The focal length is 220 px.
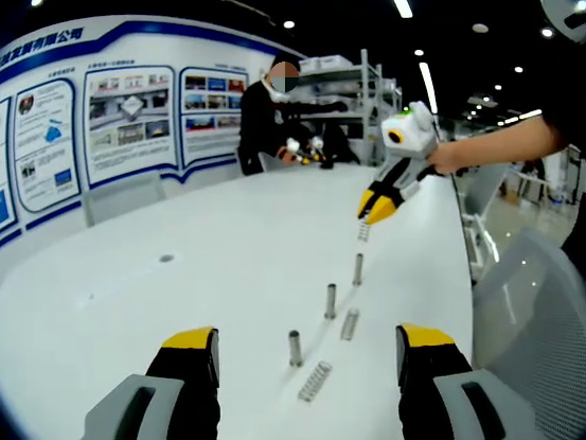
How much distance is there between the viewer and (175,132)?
191.9 cm

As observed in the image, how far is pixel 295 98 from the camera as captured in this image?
120.61 inches

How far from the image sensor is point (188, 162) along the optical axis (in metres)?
2.15

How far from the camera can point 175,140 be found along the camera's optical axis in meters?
1.95

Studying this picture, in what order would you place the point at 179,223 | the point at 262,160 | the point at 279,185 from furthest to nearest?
the point at 262,160, the point at 279,185, the point at 179,223

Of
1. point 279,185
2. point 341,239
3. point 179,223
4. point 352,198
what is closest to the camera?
point 341,239

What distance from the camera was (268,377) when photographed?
211mm

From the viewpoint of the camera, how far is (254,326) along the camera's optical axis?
0.29 metres

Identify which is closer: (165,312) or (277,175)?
(165,312)

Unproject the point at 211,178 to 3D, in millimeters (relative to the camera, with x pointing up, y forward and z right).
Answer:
(475, 2438, -940)

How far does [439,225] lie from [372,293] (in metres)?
0.41

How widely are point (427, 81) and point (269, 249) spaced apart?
499.5 centimetres

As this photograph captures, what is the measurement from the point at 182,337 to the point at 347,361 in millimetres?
218

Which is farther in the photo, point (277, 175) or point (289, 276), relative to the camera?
point (277, 175)

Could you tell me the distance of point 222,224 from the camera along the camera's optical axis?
2.128 ft

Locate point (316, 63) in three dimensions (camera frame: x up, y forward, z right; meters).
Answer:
(1.931, 2.265, 0.262)

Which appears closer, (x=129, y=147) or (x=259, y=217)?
(x=259, y=217)

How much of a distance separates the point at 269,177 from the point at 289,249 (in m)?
0.89

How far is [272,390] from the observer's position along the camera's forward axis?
0.19m

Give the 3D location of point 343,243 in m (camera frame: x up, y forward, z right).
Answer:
(-0.054, 0.511, 0.118)

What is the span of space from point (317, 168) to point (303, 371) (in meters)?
1.50

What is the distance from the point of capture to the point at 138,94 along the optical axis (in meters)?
1.46

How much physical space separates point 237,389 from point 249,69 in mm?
3108
